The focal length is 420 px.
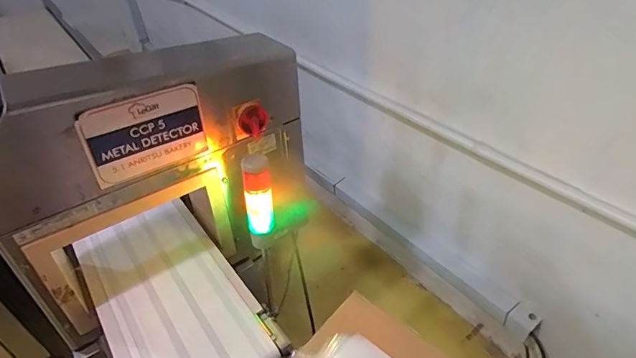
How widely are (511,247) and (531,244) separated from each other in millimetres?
72

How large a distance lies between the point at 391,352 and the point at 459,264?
0.899 meters

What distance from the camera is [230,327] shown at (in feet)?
2.630

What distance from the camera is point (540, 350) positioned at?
1301mm

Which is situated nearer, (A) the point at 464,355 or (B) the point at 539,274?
(B) the point at 539,274

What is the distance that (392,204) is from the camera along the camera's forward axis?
1656 millimetres

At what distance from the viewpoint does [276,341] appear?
0.781 m

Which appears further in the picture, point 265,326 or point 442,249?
point 442,249

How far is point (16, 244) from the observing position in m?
0.687

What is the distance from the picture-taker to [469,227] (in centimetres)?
142.3

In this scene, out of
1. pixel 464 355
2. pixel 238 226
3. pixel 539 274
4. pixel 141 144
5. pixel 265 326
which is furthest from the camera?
pixel 464 355

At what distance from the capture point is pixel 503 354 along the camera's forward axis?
1.469m

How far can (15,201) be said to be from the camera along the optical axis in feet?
2.155

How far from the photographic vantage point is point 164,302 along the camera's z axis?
2.767 ft

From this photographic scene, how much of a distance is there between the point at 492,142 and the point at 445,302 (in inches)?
29.66

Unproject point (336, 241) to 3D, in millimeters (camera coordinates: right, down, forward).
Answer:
(80, 273, 1809)

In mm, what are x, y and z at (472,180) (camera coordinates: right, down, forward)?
(500, 6, 1346)

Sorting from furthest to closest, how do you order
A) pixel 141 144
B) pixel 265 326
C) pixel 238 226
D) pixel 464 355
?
1. pixel 464 355
2. pixel 238 226
3. pixel 265 326
4. pixel 141 144

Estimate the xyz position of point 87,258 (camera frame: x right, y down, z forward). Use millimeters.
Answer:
(-548, 188, 988)

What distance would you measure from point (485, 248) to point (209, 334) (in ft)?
3.232

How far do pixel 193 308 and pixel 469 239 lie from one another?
0.983 meters

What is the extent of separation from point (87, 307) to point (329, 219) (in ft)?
4.127

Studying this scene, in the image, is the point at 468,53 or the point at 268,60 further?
the point at 468,53
